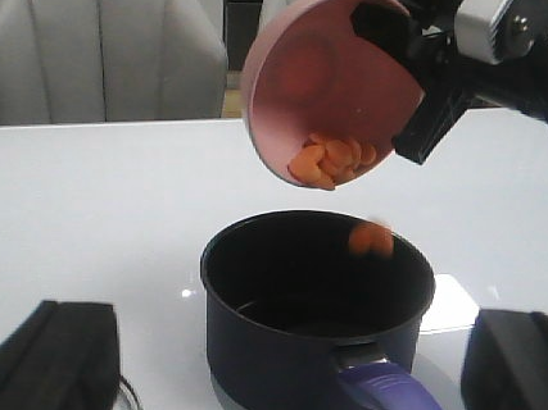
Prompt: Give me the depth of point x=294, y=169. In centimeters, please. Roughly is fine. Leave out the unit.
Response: 42

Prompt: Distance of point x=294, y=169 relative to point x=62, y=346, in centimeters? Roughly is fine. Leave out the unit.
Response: 34

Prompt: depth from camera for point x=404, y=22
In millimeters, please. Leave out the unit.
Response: 387

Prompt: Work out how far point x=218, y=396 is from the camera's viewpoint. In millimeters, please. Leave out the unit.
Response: 458

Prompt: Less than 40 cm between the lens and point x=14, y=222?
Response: No

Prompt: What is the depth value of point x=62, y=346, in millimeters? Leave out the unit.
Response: 87

